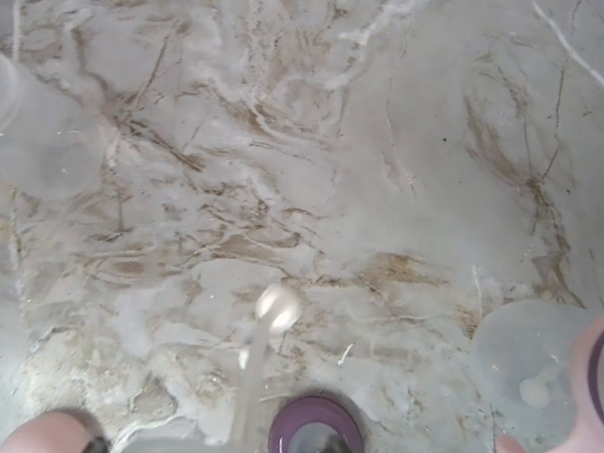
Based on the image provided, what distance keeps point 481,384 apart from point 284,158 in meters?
0.219

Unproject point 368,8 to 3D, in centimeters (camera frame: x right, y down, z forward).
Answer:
(5.5, -18.2, 40.3)

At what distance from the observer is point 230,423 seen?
334mm

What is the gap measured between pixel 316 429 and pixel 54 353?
0.212 metres

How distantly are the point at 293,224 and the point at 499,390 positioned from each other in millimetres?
187

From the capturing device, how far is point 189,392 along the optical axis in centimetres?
33.4

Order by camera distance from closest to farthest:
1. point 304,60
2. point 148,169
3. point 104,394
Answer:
point 104,394 < point 148,169 < point 304,60

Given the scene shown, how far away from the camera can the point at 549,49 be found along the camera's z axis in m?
0.410

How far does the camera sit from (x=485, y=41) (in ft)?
1.334

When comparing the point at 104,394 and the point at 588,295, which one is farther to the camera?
the point at 588,295

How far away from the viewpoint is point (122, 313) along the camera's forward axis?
33.9cm

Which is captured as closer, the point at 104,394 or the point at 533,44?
the point at 104,394

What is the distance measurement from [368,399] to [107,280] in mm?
223

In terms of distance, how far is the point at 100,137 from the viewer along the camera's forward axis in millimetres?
360

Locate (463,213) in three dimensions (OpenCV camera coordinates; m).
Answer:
(0.123, -0.011, 0.379)

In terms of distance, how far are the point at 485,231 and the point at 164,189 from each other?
261 mm

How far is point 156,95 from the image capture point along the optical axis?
372 millimetres

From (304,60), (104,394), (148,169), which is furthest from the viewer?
(304,60)

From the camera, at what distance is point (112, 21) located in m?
0.380

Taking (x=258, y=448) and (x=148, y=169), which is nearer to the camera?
(x=258, y=448)

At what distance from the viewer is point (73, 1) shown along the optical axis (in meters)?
0.380

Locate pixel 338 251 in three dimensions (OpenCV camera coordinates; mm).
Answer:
(26, 18, 364)

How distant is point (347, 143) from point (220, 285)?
0.502 feet
